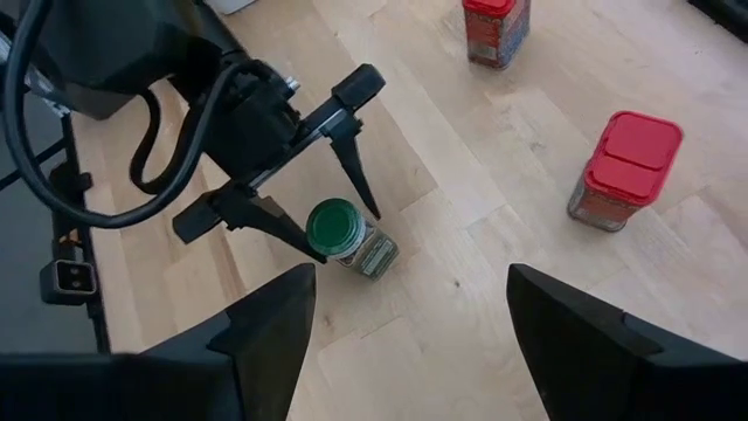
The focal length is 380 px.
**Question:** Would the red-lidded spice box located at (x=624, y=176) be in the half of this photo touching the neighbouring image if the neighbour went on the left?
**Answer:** No.

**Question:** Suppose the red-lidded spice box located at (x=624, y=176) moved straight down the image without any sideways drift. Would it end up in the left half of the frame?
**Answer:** No.

